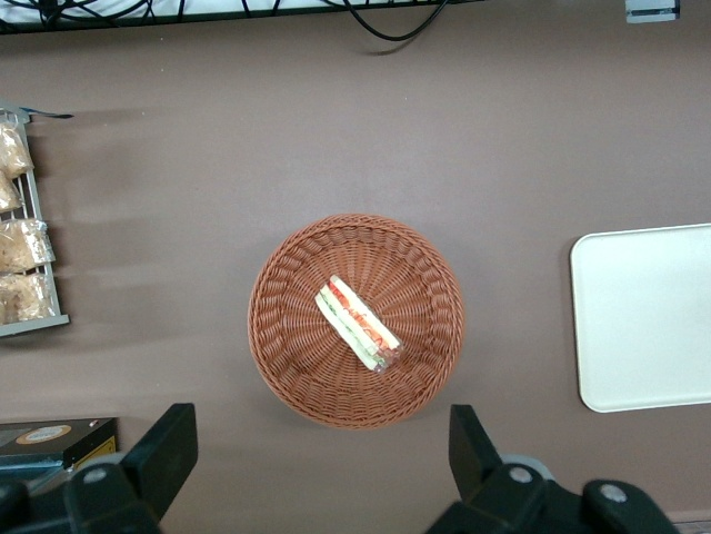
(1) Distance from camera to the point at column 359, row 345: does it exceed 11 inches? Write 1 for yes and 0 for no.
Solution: 1
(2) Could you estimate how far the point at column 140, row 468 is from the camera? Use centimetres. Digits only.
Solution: 11.2
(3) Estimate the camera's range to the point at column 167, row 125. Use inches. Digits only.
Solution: 24.8
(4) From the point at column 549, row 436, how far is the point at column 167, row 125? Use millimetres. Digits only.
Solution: 733
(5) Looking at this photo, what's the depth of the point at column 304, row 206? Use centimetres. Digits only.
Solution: 63.4
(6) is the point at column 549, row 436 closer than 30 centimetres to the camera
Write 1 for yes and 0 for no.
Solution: 0
